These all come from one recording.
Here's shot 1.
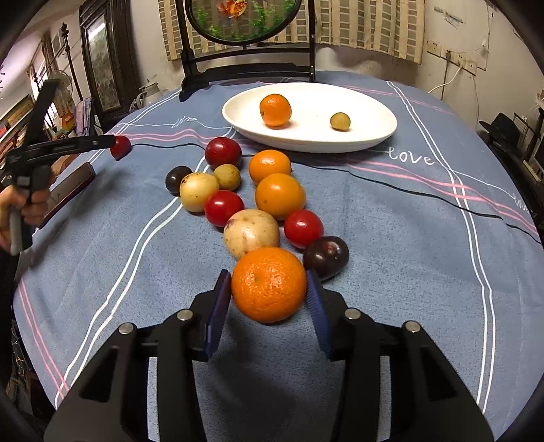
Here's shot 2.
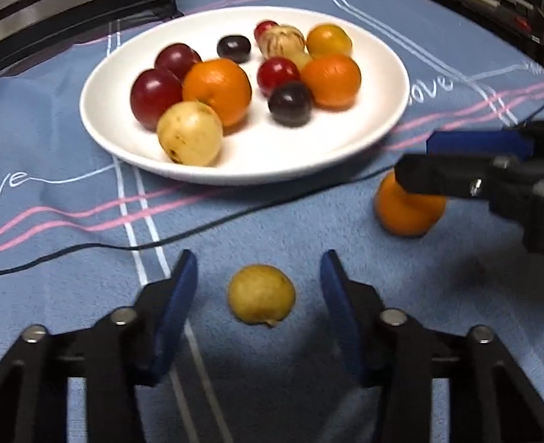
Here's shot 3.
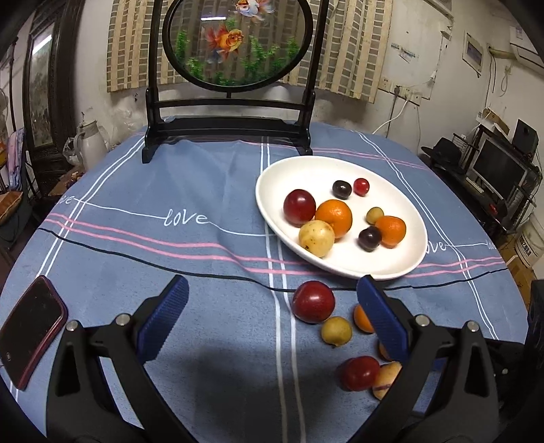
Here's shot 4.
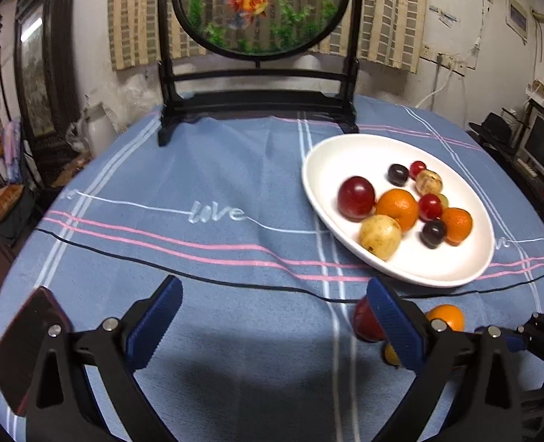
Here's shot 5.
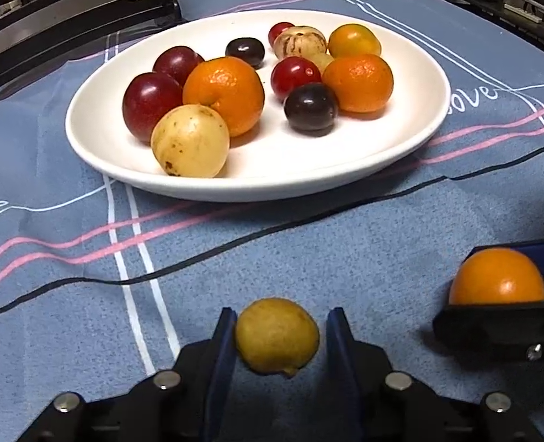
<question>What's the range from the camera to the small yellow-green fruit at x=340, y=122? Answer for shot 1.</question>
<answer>about 24.2 cm</answer>
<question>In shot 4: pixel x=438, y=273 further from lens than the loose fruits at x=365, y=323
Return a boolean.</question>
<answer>true</answer>
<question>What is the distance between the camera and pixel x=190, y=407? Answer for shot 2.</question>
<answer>about 11.5 cm</answer>
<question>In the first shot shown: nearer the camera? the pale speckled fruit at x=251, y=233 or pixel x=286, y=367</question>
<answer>pixel x=286, y=367</answer>
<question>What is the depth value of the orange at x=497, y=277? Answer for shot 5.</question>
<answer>about 9.5 cm</answer>
